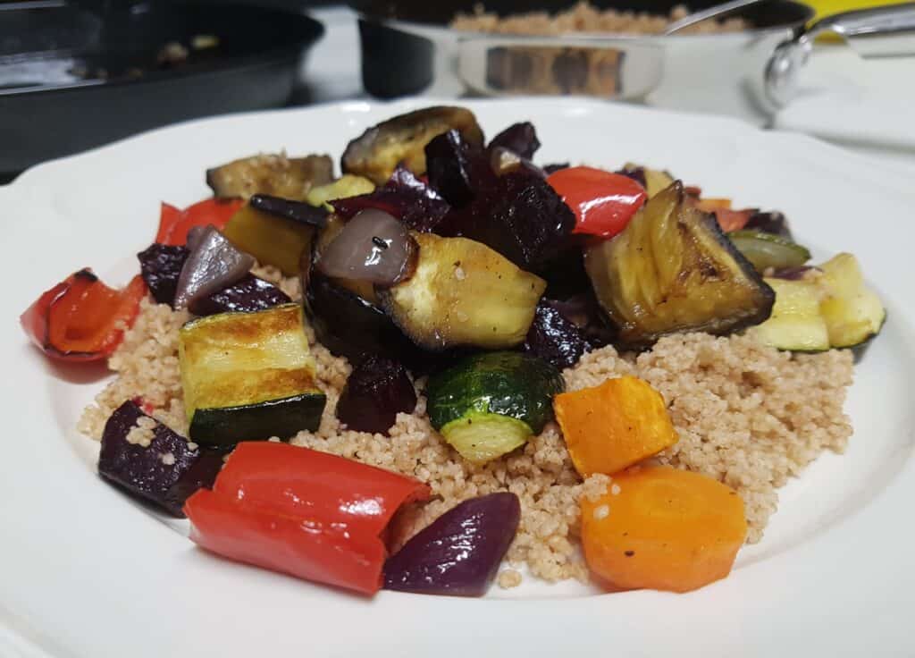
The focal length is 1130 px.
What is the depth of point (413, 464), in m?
0.274
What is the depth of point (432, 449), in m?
0.277
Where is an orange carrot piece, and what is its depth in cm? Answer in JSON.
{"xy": [663, 530], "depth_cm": 24.3}
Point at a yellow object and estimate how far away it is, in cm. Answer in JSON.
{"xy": [613, 425], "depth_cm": 26.2}
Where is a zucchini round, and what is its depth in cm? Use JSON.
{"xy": [491, 402], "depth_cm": 26.3}
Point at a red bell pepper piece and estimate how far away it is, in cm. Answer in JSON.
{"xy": [301, 512], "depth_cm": 24.1}
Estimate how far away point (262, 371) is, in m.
0.277
